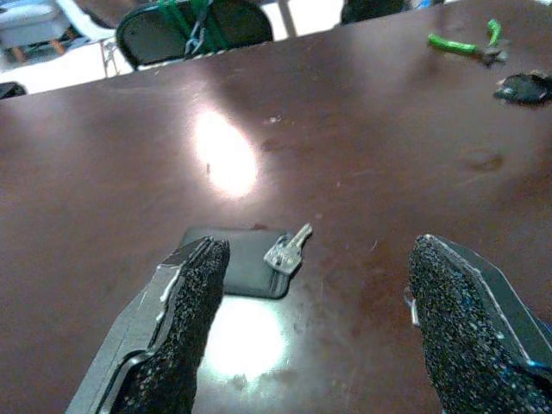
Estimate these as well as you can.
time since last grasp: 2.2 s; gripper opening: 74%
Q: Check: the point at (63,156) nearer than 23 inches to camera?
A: Yes.
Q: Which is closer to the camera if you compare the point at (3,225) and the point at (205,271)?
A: The point at (205,271).
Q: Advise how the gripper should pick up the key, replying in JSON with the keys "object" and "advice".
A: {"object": "key", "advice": "Pinch it gently by its flat sides where it sticks out past the edge of the flat item beneath it, then lift straight up."}
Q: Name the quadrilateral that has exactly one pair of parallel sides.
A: A trapezoid (trapezium in British English)
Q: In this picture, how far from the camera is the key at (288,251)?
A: ~11.5 inches.
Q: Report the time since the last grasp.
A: 2.2 s
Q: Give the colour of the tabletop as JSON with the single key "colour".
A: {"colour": "dark brown"}
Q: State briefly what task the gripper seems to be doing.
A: Reaching to pick up a key
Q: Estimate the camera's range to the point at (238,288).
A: ~10.9 inches.
